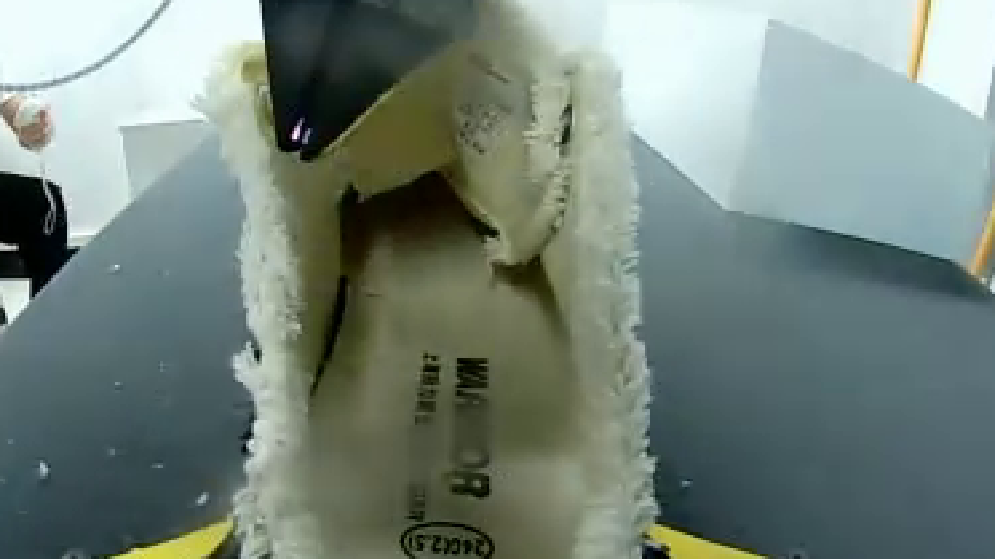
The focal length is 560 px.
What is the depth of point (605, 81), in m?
0.11
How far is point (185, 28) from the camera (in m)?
1.32
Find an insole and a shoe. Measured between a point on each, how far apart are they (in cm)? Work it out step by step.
Insole: pixel (445, 453), depth ~ 12.4 cm
Shoe: pixel (445, 506), depth ~ 11.0 cm
Offset in the image plane ~ 0.8 cm
Depth offset = 12.4 - 11.0 = 1.4 cm
Total distance = sqrt(offset in the image plane**2 + depth offset**2) = sqrt(0.8**2 + 1.4**2) = 1.6 cm
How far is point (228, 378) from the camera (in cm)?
17.2
